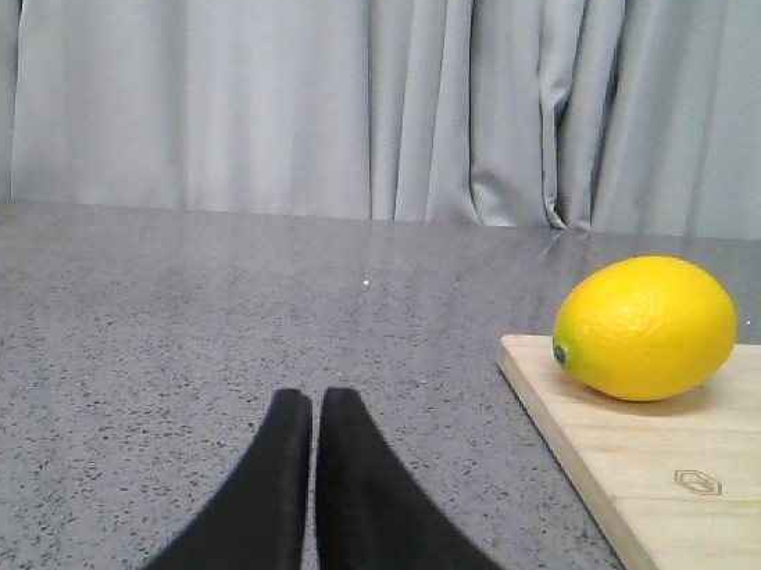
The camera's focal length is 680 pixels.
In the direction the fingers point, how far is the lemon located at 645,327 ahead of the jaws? 172 mm
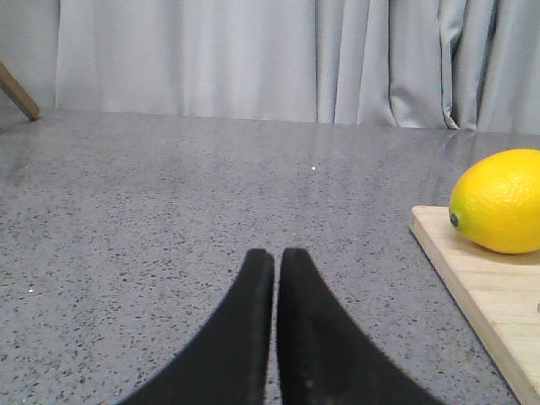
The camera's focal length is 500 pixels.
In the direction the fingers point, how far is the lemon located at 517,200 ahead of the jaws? 173 mm
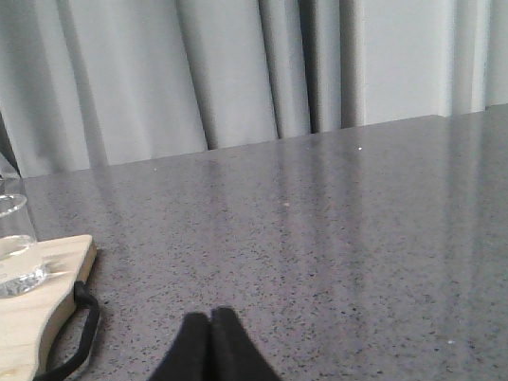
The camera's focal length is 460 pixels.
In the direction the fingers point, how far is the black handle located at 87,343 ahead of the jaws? 130 mm
